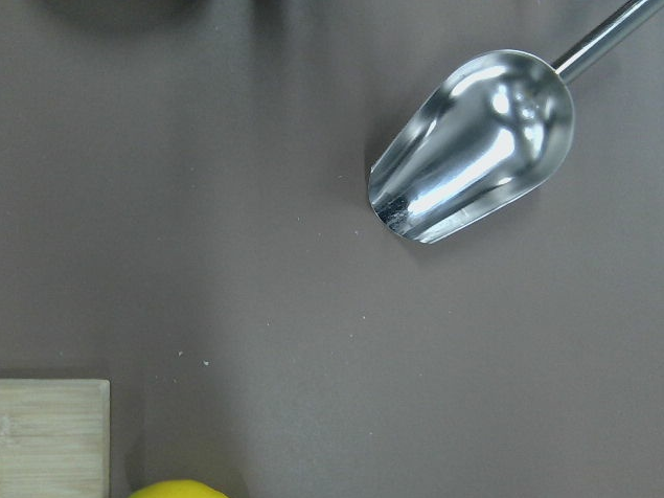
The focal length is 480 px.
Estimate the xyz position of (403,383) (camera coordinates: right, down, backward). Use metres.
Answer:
(0.053, 0.101, -0.364)

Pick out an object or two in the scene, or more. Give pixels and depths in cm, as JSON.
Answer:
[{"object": "metal scoop", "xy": [473, 144], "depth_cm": 33.9}]

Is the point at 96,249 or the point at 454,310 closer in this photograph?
the point at 96,249

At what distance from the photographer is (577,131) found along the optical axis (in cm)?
37.3

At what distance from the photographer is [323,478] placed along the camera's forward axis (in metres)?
0.359

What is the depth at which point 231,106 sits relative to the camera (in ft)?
1.136

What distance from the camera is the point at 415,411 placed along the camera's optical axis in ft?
1.198

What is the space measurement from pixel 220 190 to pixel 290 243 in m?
0.063

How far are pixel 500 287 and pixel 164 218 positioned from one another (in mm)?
254

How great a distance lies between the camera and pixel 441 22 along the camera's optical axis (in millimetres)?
361

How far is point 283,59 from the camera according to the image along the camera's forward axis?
350 mm

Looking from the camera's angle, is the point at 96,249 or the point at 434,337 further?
the point at 434,337

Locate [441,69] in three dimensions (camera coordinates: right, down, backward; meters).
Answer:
(0.082, -0.134, -0.361)

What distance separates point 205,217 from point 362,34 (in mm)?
176

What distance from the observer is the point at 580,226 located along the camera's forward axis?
37.6 cm

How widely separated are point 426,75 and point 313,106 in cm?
8.8

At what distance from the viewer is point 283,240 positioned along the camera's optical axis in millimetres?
353

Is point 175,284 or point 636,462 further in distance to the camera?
point 636,462
